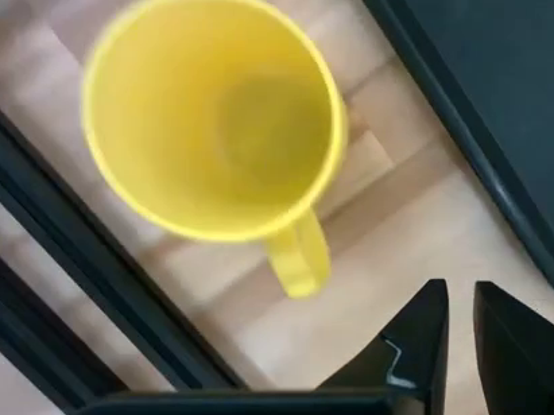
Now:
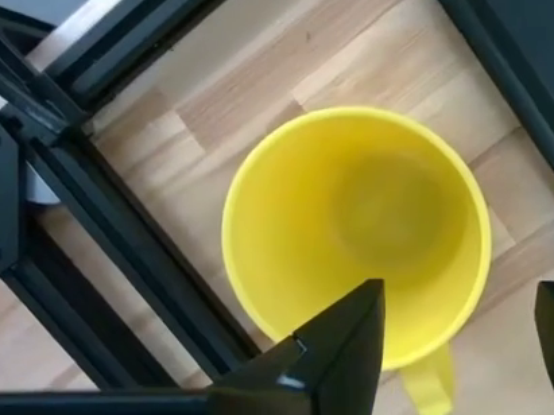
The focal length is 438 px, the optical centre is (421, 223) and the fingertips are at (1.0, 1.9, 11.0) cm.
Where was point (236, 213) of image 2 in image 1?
[97, 94]
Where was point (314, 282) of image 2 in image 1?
[207, 195]
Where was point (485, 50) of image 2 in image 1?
out of view
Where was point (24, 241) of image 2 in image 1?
out of view
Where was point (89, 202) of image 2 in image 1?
out of view
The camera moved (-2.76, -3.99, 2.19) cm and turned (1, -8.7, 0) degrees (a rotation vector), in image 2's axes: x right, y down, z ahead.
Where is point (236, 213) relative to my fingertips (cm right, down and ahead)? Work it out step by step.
Same point in image 1: (97, 94)
Lens distortion: small
Corrected for the turn = (97, 94) rotated by (-1, 8.7, 0) degrees = (191, 114)
Shift in y = 114 - 213 = -99 px
Pixels from centre = 114 - 223 = -109 px
Depth = (focal length · move down - pixels from centre · move ahead) / shift = (438 · (-3.99) - (-109) · 2.19) / (-99) = (-1747.62 - (-238.71)) / (-99) = -1508.91 / (-99) = 15.2 cm
Right of the camera = (x - centre x) · depth / focal length = (236 - 421) · 15.2 / 438 = -6.4 cm
Down from the camera = (y - centre y) · depth / focal length = (213 - 223) · 15.2 / 438 = -0.3 cm
From the fingertips = (right, down, depth) - fingertips = (-6.4, -0.3, 15.2) - (1.0, 1.9, 11.0) = (-7.4, -2.2, 4.2) cm
If I closed now, would that point be between the fingertips? no
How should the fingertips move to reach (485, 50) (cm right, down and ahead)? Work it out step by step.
Same point in image 1: out of view, so can't triangulate
Depth by eye ≈ 19.7 cm
Right of the camera = (x - centre x) · depth / focal length = (485 - 421) · 19.7 / 438 = 2.9 cm
Down from the camera = (y - centre y) · depth / focal length = (50 - 223) · 19.7 / 438 = -7.8 cm
From the fingertips = (right, down, depth) - fingertips = (2.9, -7.8, 19.7) - (1.0, 1.9, 11.0) = (1.9, -9.7, 8.7) cm
If I closed now, would that point be between the fingertips? no
